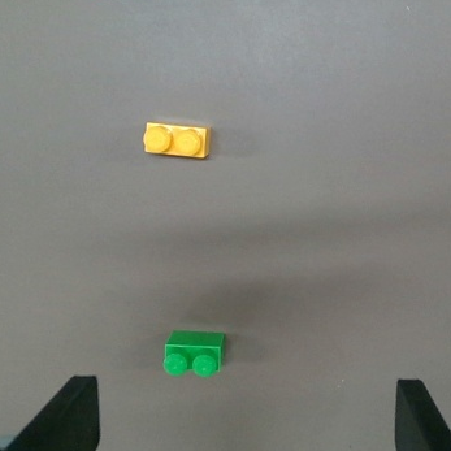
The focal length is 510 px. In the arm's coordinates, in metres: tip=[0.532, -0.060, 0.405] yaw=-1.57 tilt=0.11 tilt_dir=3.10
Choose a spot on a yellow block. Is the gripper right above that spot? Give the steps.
Yellow block: at (187, 141)
Where the gripper would land: (274, 180)
Error right in the picture ≈ -0.089 m
Error up in the picture ≈ 0.049 m
Picture right, in the arm's axes = (cos(yaw), sin(yaw)) = (cos(-1.57), sin(-1.57)) = (0.001, -1.000)
Picture up, in the arm's axes = (-sin(yaw), cos(yaw)) = (1.000, 0.001)
Move = error right * picture right + error up * picture up = -0.089 * (0.001, -1.000) + 0.049 * (1.000, 0.001) = (0.049, 0.089) m
New position = tip + move = (0.532, -0.060) + (0.049, 0.089) = (0.581, 0.029) m
Length of the move = sqrt(0.049^2 + 0.089^2) = 0.102 m
Lined up (within 0.02 m)? 0.102 >= 0.02, so no
